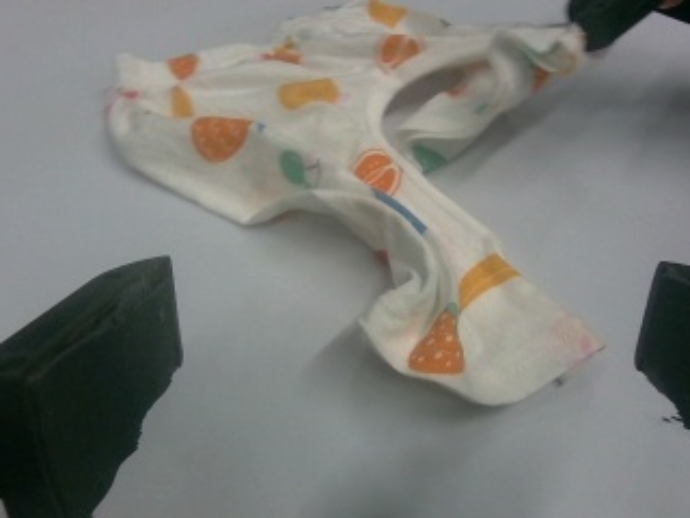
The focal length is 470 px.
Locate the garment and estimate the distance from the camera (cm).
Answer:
(339,139), 22.8 cm

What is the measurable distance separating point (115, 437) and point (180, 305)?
114 mm

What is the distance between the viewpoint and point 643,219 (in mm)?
241

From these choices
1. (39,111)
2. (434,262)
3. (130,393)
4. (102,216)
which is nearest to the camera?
(130,393)

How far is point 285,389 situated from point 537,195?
0.168 meters

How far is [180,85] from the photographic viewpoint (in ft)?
0.827

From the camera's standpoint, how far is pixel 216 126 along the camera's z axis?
215mm

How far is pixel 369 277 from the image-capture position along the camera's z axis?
0.642 feet

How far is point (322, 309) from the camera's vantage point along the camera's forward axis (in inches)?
7.24

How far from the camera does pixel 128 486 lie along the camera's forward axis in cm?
13.9

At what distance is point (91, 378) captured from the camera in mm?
65

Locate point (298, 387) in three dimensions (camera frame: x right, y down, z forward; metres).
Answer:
(-0.016, 0.045, 0.163)

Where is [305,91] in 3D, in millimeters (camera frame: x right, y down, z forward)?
(-20, -87, 245)

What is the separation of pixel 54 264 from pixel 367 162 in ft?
0.447

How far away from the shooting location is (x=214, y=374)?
163mm

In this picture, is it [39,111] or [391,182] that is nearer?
[391,182]

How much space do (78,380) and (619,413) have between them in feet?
0.580

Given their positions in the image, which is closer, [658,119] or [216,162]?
[216,162]
